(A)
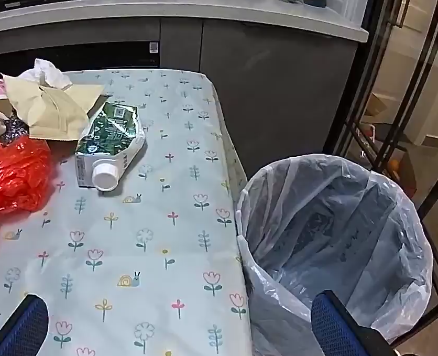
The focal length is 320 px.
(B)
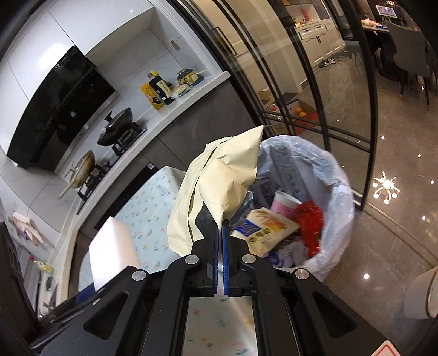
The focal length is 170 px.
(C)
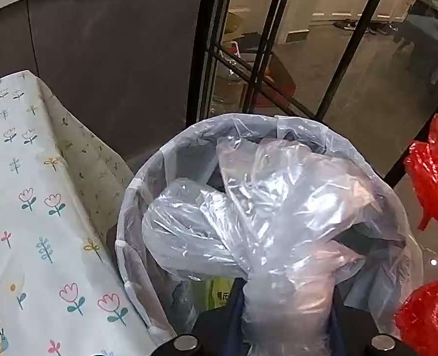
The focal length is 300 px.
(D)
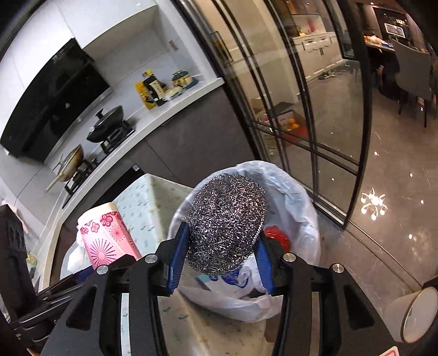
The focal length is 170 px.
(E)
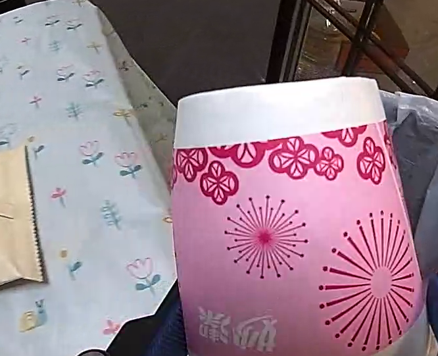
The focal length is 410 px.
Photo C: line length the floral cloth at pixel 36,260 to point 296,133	10 inches
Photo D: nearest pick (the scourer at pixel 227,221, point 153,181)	the scourer at pixel 227,221
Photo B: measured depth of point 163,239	12 inches
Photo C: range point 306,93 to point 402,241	24 inches
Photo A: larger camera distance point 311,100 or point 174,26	point 311,100
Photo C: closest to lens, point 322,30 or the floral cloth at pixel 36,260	the floral cloth at pixel 36,260
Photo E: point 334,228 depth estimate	3 inches
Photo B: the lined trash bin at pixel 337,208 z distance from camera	7 inches
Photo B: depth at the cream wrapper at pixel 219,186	5 inches
